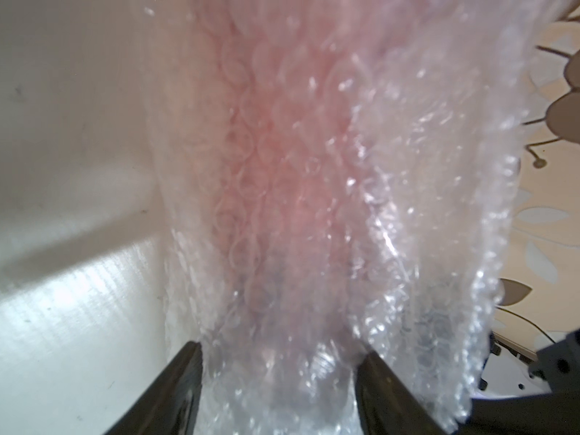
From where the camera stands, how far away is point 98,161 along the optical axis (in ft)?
0.29

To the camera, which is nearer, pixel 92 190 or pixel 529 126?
pixel 92 190

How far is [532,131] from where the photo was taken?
462mm

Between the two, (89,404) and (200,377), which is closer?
(200,377)

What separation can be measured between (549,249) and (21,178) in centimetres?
74.7

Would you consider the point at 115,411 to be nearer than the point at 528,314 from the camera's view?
Yes

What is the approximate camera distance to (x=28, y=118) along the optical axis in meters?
0.07

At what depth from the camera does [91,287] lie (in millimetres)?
102

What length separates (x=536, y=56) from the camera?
42.4cm

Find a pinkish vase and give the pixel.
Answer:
(269, 158)

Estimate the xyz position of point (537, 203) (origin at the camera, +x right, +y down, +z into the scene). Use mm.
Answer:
(478, -26, 495)

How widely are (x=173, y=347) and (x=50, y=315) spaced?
6.4 centimetres

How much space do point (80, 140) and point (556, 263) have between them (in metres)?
0.75

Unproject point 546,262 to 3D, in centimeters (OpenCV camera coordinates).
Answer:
(52.0, 8.5, 52.1)

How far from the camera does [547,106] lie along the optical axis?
1.438 ft

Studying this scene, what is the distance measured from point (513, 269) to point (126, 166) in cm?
74.1

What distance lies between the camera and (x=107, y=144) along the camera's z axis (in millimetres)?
90

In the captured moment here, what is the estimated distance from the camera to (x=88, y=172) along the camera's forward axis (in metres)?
0.09
